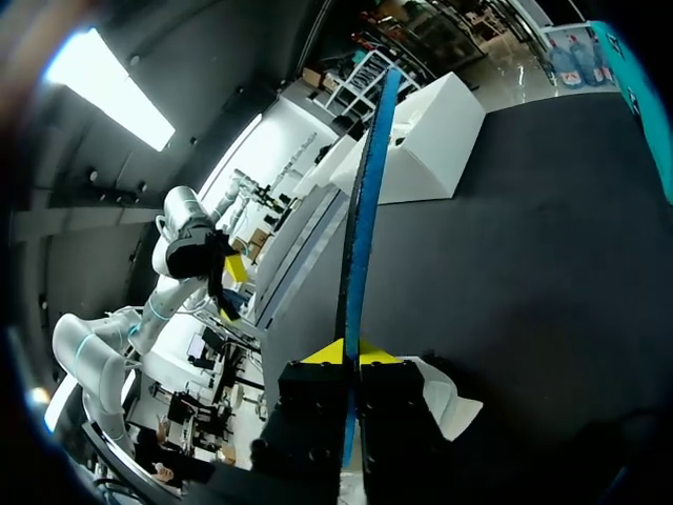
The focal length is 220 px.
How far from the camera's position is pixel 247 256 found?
4.041 meters

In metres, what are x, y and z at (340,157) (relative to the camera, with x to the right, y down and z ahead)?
(-0.078, -0.650, 1.305)

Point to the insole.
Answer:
[362,241]

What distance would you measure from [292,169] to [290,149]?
103.3cm

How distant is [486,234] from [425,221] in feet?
0.477

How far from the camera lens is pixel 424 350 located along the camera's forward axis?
0.845 feet

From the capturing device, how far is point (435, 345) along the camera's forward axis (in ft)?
0.815

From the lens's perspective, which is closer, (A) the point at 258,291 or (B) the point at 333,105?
(A) the point at 258,291

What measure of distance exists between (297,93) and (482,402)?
219.09 inches

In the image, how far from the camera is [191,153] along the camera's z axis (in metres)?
3.279

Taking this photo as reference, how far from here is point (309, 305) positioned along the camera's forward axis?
631mm

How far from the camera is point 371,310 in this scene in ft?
1.279

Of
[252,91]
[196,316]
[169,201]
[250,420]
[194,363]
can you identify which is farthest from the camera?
[252,91]

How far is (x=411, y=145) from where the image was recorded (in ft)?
1.032

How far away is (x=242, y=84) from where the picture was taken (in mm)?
3119

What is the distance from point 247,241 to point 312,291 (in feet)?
12.912

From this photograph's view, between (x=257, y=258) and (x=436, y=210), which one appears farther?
(x=257, y=258)

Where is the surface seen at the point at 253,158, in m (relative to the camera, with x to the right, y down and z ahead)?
(-2.076, -2.124, 3.984)
